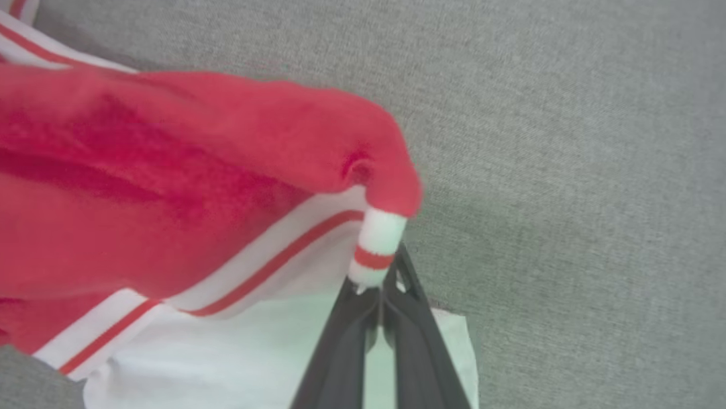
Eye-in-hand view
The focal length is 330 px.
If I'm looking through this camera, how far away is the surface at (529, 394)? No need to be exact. 14 centimetres
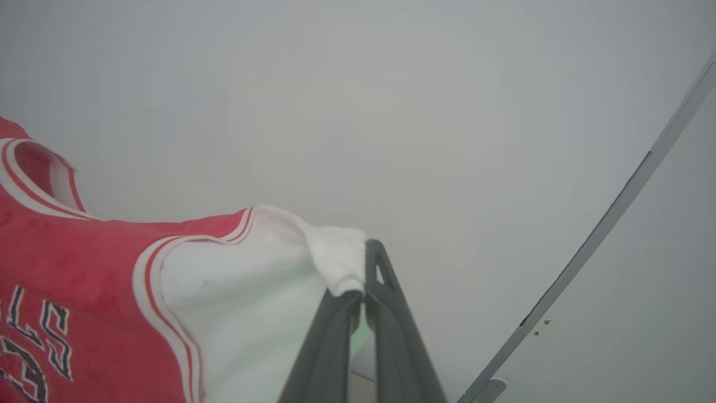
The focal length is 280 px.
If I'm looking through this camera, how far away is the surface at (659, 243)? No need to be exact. 44 centimetres
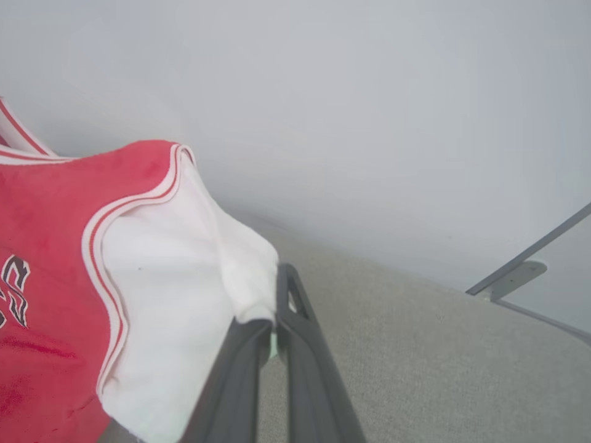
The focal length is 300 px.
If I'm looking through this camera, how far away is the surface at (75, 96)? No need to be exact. 50 centimetres
